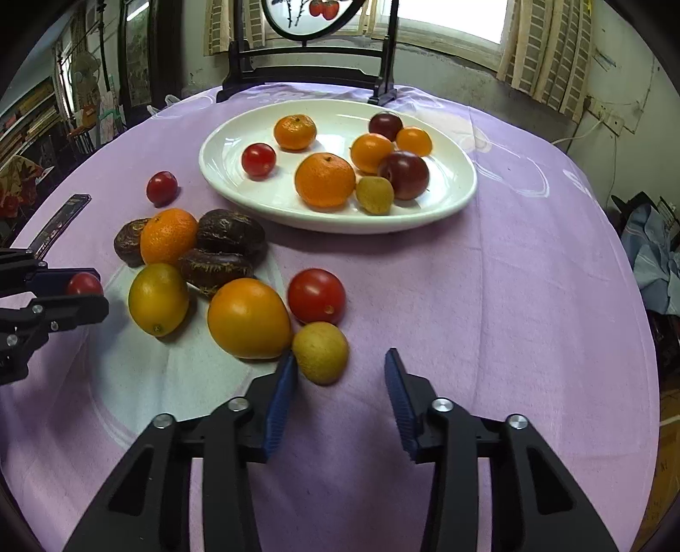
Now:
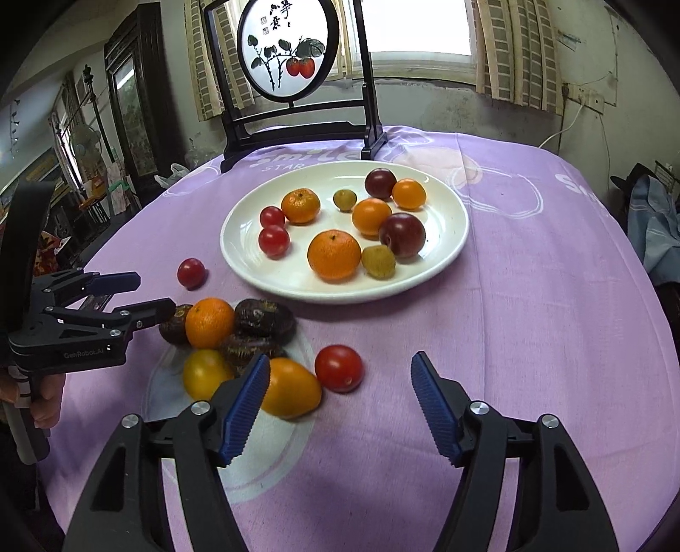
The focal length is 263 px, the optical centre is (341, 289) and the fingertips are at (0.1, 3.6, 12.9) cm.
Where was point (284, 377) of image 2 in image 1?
[247, 305]
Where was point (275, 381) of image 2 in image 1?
[235, 309]
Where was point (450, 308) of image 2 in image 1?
[447, 262]
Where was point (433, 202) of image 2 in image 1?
[439, 156]
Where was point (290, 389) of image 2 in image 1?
[251, 322]
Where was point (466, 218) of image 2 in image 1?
[474, 175]
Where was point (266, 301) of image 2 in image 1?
[237, 212]
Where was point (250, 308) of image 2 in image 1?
[216, 217]
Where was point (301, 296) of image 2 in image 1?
[281, 212]
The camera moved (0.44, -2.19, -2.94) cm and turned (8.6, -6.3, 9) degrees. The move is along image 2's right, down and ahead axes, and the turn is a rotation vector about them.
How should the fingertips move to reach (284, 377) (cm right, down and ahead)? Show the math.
Match in image 1: (247, 305)
Lens distortion: too large to triangulate
Depth: about 13.9 cm
Right of the camera: about -3.2 cm
Down from the camera: about 5.0 cm
Offset = (right, down, depth) - fingertips = (-3.2, 5.0, 13.9) - (0.1, 3.6, 12.9) = (-3.3, 1.4, 1.0) cm
Would the fingertips close on that exact spot? maybe
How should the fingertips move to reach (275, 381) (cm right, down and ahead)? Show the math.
Match in image 1: (235, 309)
Lens distortion: too large to triangulate
Depth: about 13.8 cm
Right of the camera: about -3.7 cm
Down from the camera: about 5.2 cm
Offset = (right, down, depth) - fingertips = (-3.7, 5.2, 13.8) - (0.1, 3.6, 12.9) = (-3.8, 1.6, 0.9) cm
Would the fingertips close on that exact spot? maybe
